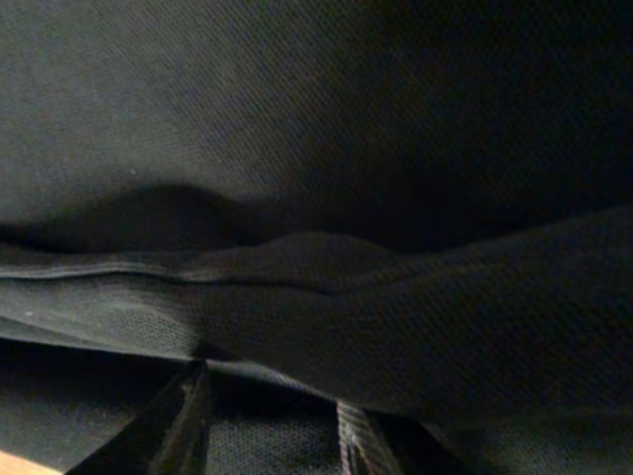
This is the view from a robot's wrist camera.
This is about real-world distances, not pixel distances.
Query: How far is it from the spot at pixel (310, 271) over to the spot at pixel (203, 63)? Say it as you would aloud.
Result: four centimetres
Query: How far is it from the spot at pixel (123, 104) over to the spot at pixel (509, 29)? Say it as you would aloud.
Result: seven centimetres
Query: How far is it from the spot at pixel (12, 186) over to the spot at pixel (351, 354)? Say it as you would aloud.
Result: ten centimetres
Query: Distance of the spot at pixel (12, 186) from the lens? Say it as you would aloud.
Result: ten centimetres
